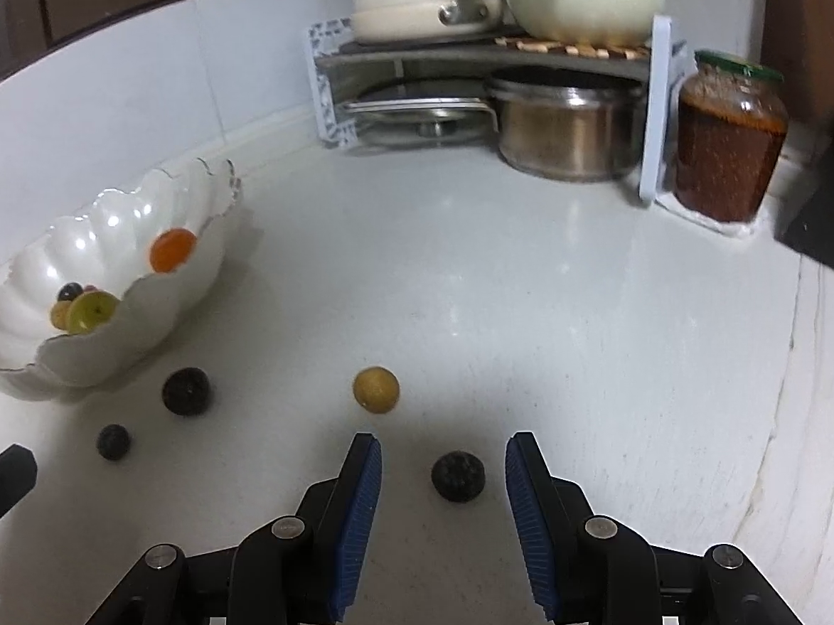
1. Depth comparison between the dark fruit at pixel (458, 475) and the small yellow fruit at pixel (375, 385): which is farther?
The small yellow fruit.
2. depth of the bowl at pixel (99, 355)
19 centimetres.
3. Planning a pinch grasp on the dark fruit at pixel (458, 475): how wide is it?
2 centimetres.
4. Please work out how wide the small yellow fruit at pixel (375, 385) is.
2 centimetres.
